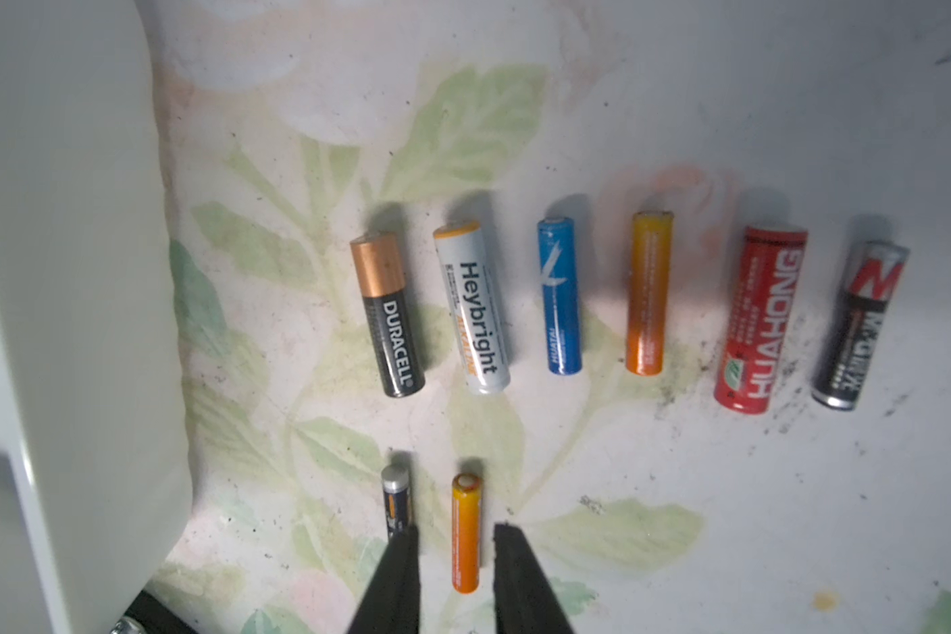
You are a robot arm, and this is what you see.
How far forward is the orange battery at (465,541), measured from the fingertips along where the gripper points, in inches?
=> 1.7 inches
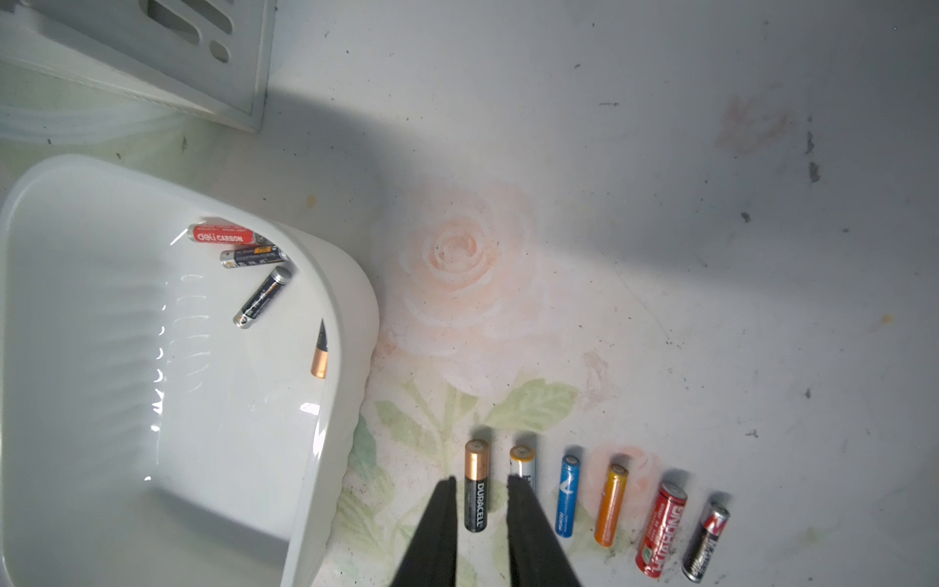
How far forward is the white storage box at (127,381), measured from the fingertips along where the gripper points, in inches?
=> 3.8 inches
